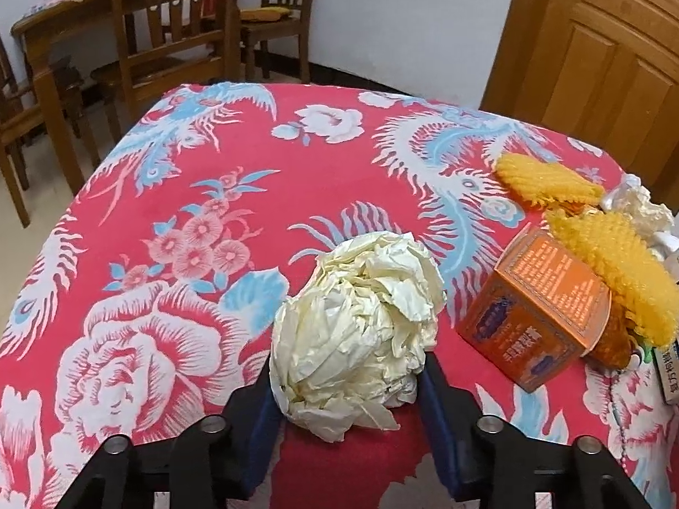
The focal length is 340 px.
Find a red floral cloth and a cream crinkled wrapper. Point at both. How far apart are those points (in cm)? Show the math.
Red floral cloth: at (150, 298), depth ≈ 13.9 cm
Cream crinkled wrapper: at (352, 340), depth ≈ 9.1 cm
Difference across the image ≈ 9.6 cm
Depth difference = 13.9 - 9.1 = 4.8 cm
Straight-line distance = sqrt(difference across the image^2 + depth difference^2) = sqrt(9.6^2 + 4.8^2) = 10.7 cm
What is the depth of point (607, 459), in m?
0.056
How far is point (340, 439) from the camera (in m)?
0.105
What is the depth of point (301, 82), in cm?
171.7
